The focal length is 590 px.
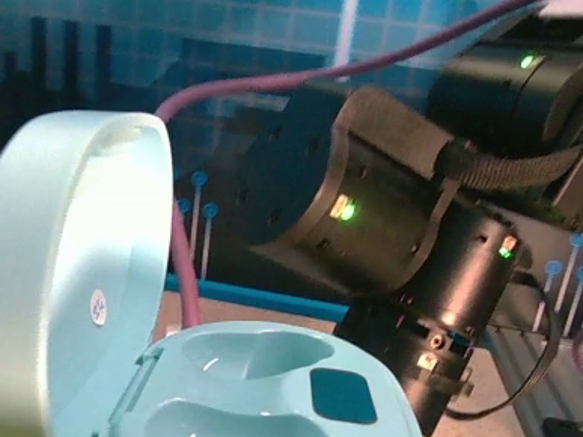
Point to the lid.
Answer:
(62, 297)

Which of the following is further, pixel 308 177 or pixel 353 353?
pixel 308 177

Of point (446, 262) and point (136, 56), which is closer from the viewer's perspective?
point (446, 262)

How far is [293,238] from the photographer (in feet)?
0.655

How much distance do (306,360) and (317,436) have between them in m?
0.022

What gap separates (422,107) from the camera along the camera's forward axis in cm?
69.3

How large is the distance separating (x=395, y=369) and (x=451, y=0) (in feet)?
1.764

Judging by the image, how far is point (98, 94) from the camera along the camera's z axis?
2.421 feet

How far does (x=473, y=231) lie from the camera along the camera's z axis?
0.241 meters

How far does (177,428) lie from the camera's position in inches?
2.71

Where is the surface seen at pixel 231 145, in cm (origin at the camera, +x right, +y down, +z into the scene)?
(-7.5, -9.0, 73.3)

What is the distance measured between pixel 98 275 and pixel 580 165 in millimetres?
196

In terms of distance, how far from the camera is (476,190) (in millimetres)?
249

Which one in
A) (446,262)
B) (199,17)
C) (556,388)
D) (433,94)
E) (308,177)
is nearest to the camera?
(308,177)

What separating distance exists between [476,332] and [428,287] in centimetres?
2.9

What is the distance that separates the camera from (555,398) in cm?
58.3

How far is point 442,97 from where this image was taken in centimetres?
26.9

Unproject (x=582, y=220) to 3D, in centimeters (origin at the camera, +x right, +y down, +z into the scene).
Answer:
(11.5, 0.1, 24.0)
